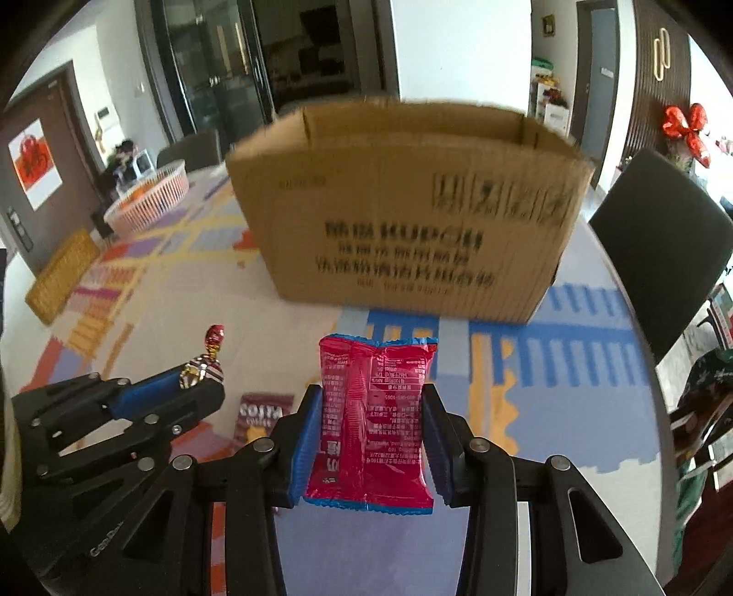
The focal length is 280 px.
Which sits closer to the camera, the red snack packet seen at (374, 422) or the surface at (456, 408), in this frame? red snack packet seen at (374, 422)
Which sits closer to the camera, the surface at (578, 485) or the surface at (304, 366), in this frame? surface at (578, 485)
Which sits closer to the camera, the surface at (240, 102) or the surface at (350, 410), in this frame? surface at (350, 410)
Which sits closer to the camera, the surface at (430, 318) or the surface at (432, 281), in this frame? surface at (432, 281)
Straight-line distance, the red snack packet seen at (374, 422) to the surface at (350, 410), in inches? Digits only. 0.4
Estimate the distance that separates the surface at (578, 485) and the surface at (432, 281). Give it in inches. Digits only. 6.6
